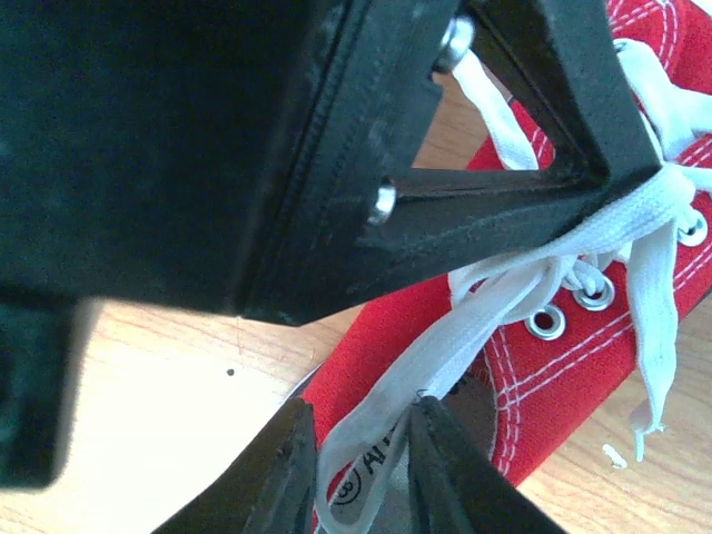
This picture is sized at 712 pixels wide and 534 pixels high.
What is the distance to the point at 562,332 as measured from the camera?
104 millimetres

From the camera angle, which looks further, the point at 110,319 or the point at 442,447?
the point at 110,319

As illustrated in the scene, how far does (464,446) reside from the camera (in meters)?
0.07

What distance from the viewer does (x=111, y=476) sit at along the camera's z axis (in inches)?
6.33

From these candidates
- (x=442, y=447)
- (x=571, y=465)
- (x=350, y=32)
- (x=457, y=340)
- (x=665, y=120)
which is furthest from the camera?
(x=571, y=465)

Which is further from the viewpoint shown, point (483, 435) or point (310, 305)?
point (483, 435)

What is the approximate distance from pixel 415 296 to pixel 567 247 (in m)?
0.04

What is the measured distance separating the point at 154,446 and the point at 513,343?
0.14 m

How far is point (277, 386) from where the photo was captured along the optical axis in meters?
0.16

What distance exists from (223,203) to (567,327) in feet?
0.30

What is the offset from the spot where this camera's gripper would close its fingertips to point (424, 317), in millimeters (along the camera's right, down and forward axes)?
(17, -20, 19)

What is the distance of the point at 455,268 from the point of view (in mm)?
70

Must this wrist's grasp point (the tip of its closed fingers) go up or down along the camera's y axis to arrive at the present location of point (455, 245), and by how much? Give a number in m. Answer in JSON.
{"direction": "up", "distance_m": 0.037}

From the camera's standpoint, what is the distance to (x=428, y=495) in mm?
73

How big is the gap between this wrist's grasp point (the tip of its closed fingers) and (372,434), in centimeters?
0.4

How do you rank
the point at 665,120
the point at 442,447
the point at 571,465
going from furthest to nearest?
the point at 571,465 > the point at 665,120 > the point at 442,447

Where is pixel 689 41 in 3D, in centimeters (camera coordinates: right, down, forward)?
(9.1, -6.2, 11.9)

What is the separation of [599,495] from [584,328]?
9.0cm

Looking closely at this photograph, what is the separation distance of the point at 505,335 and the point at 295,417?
5.5 centimetres

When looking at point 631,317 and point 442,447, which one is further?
point 631,317

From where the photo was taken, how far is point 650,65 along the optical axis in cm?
11.5

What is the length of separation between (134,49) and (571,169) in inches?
3.09

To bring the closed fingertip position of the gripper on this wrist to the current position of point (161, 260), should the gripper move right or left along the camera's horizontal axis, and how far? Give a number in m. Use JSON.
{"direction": "left", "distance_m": 0.020}

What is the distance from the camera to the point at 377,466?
9.9 centimetres

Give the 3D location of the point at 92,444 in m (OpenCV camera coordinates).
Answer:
(-0.099, 0.067, 0.162)

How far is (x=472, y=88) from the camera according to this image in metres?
0.12

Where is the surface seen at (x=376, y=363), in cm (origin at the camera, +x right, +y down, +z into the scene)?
(0.5, 2.5, 11.4)
